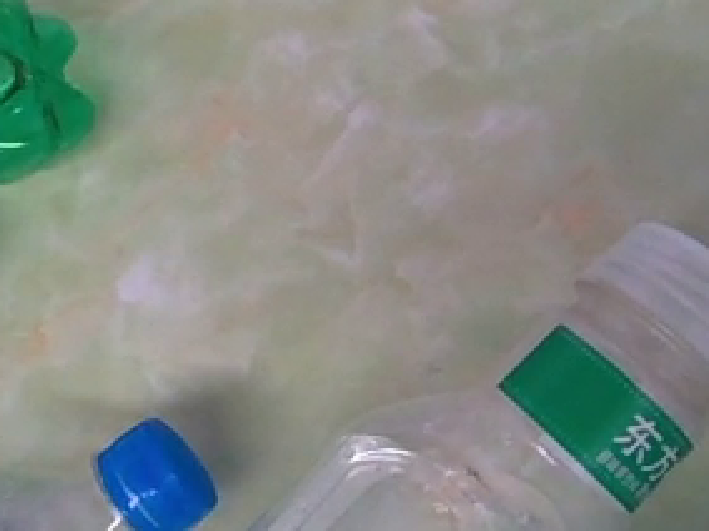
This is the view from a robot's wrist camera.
Q: Determine whether the surface at (x=557, y=417) is positioned at a distance of less than 90 mm from the camera.
A: no
Q: please estimate depth for the surface at (x=199, y=53)
[mm] No need to be exact.
A: Estimated at 328 mm.
Q: Quick one: depth of the surface at (x=66, y=139) (mm)? No need to be exact.
A: Somewhere near 314 mm.
Q: How far off is the surface at (x=274, y=394) from the surface at (x=51, y=366) (mm)? No need to be exact.
A: It comes to 81 mm.
